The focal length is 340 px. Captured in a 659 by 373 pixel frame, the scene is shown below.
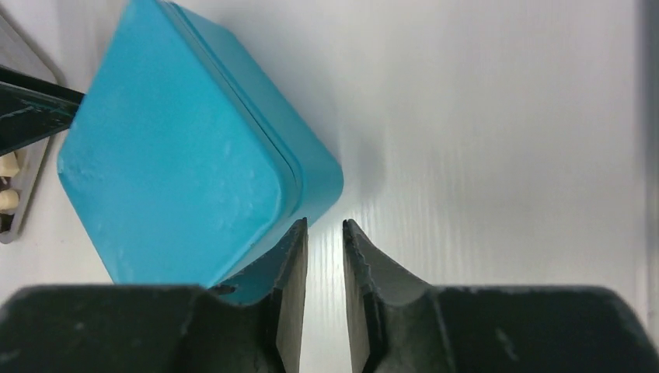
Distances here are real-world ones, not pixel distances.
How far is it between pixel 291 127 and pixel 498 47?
0.131m

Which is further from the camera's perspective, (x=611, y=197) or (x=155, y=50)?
(x=155, y=50)

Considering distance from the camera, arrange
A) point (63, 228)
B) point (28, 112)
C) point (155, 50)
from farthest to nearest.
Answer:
point (63, 228), point (28, 112), point (155, 50)

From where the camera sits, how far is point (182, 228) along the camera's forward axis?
216mm

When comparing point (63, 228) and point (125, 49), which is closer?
point (125, 49)

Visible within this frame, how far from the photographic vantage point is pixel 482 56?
0.634 feet

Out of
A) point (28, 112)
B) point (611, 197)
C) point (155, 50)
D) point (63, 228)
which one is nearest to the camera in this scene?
point (611, 197)

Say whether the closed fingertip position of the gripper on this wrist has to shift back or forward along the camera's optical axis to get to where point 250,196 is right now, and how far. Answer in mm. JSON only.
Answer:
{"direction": "forward", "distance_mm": 36}

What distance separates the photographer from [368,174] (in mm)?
228

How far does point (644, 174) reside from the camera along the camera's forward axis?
0.541 ft

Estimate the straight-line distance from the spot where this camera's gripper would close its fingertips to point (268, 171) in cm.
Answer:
4.9

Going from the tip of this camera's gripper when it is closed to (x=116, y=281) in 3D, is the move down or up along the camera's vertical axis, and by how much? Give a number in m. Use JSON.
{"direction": "down", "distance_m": 0.055}

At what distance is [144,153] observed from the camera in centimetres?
22.8

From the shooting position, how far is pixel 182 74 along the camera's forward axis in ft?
0.670

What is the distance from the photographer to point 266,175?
0.587ft

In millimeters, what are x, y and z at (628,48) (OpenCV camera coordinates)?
(148, -69, 165)

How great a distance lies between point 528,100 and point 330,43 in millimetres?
131

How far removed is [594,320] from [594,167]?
182mm

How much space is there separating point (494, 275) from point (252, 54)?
23.3 cm

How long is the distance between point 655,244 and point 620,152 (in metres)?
0.048

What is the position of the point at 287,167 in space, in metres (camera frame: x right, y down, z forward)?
(-0.022, -0.011, 0.183)

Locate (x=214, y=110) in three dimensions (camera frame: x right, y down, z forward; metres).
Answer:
(-0.066, -0.045, 0.194)

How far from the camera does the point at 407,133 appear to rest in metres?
0.215

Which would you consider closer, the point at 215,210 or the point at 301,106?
the point at 215,210

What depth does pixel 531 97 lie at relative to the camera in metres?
0.184

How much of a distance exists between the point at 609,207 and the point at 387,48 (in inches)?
6.04

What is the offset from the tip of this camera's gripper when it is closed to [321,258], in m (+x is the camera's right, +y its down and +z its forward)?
(-0.003, 0.035, 0.099)
